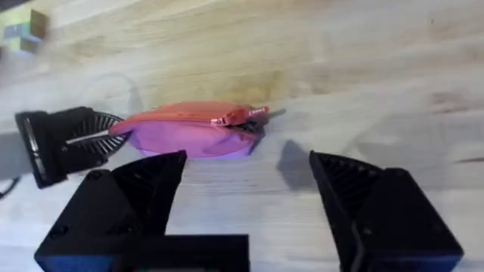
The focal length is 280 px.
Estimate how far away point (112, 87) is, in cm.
52.9
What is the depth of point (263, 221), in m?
0.401
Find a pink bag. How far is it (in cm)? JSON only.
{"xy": [214, 129], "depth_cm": 35.3}
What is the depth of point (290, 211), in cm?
38.8
